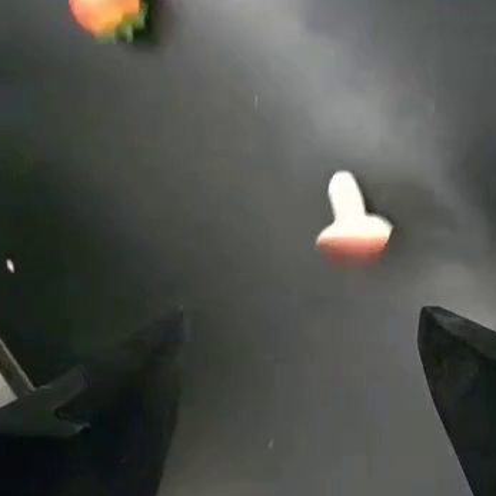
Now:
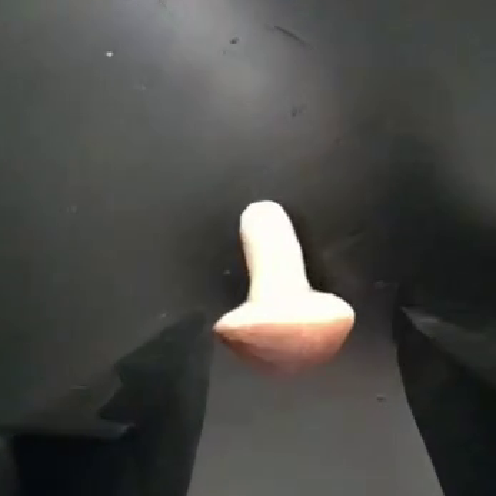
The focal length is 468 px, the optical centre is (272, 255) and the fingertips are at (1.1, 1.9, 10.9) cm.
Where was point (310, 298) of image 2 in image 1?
[365, 223]
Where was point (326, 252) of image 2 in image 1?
[382, 198]
